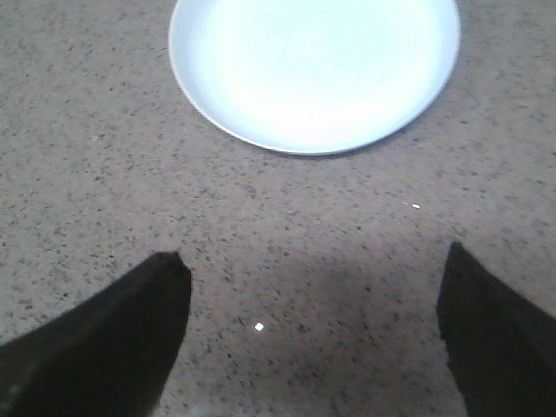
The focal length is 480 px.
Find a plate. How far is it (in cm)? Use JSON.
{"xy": [304, 59], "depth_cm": 32.7}
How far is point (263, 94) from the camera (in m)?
0.32
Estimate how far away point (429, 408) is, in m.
0.23
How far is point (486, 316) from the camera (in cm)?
9.1
